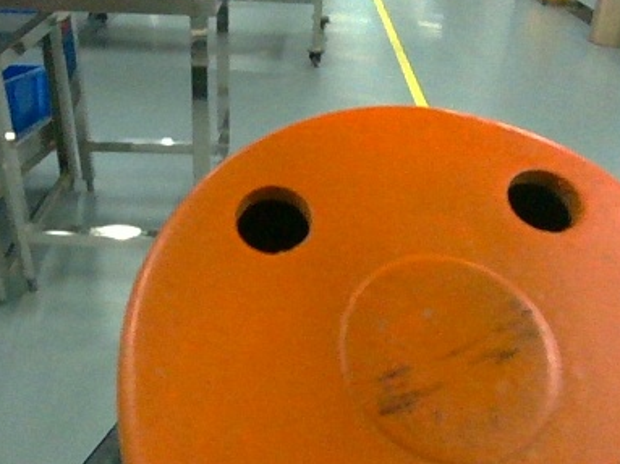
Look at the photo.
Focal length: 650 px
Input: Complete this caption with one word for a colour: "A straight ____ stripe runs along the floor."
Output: Yellow
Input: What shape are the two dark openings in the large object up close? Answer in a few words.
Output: Round holes
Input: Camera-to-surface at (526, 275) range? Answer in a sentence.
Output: The depth of the surface at (526, 275) is 0.081 meters.
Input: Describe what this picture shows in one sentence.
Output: A large, scuffed orange object with a rounded top and two holes fills the foreground, with metal tables standing on a smooth floor behind it.
